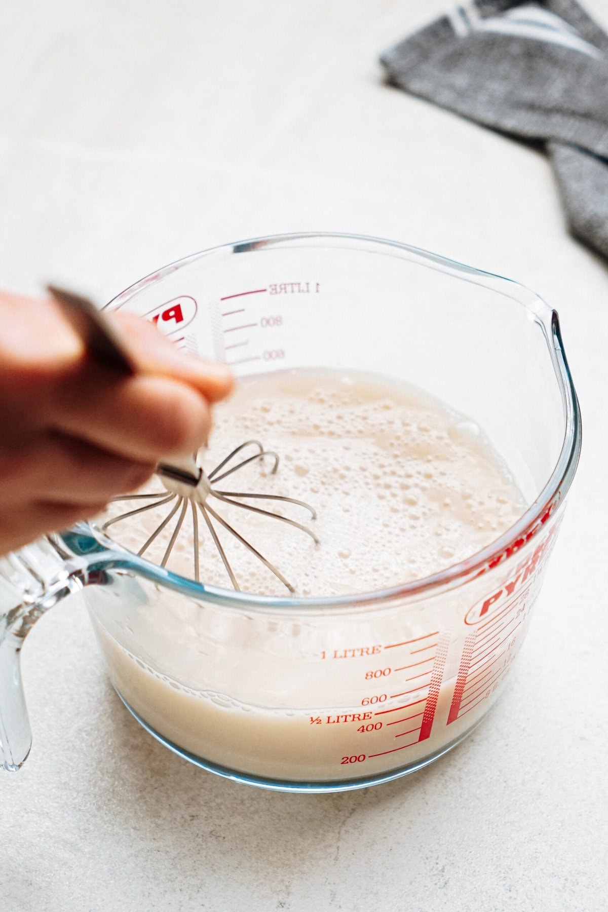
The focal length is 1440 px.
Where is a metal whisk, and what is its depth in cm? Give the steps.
Position in the image: (188, 471)
Endpoints: (51, 286), (292, 592)
Size in the image = √((292 - 51)² + (592 - 286)²) = 390 px
Actual size ≈ 13.0 cm
Depth = focal length · actual size / size in the image = 1440 · 13.0 / 390 = 48.0 cm
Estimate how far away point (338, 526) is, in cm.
55.8
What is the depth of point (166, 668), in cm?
48.9
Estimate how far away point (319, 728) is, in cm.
48.2
